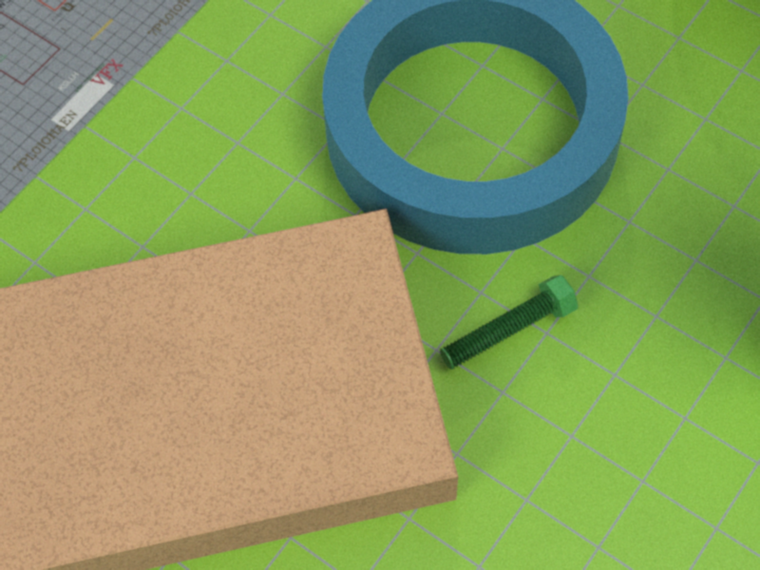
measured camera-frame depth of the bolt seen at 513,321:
454 mm.
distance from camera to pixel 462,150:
497 mm.
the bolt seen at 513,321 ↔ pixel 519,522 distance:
65 mm.
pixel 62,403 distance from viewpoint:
430 mm.
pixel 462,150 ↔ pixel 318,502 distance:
147 mm.
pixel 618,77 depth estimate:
481 mm.
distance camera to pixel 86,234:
484 mm.
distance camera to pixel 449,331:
463 mm.
